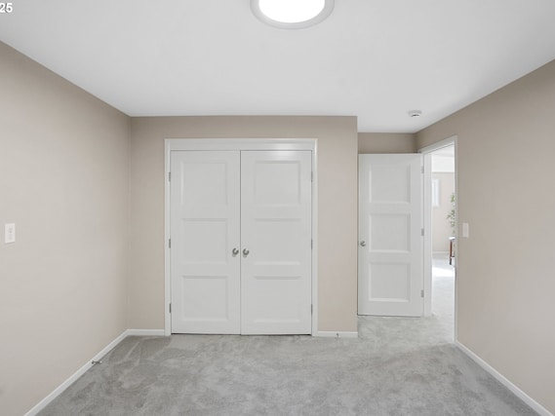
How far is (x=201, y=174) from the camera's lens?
306 cm

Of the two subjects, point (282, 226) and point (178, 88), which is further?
point (282, 226)

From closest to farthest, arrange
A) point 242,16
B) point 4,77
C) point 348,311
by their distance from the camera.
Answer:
point 242,16 < point 4,77 < point 348,311

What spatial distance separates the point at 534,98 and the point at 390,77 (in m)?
0.99

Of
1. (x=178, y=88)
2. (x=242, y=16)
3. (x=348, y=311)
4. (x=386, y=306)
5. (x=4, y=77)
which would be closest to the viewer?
(x=242, y=16)

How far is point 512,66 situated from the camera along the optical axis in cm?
192

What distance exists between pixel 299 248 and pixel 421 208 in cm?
168

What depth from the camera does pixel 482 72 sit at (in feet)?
6.57

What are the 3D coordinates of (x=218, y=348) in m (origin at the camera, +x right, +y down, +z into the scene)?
(-0.58, 1.38, 2.81)

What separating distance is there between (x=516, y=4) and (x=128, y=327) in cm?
394

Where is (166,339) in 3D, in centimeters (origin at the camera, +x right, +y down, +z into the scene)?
(-116, 137, 299)

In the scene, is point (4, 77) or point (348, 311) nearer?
point (4, 77)

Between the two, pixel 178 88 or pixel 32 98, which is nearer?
pixel 32 98

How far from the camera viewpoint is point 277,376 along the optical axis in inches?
92.0

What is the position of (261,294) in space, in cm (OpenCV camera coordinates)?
(-17, 94, 308)

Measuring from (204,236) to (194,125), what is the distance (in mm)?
1189

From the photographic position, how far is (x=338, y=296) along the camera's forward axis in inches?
119

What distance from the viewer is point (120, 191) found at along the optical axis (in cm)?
293

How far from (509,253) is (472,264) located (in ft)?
1.49

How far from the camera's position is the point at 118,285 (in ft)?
9.56

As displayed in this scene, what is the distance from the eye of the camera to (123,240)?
2988 mm

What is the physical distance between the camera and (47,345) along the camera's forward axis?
2.03 metres

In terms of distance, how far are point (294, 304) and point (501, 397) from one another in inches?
70.8
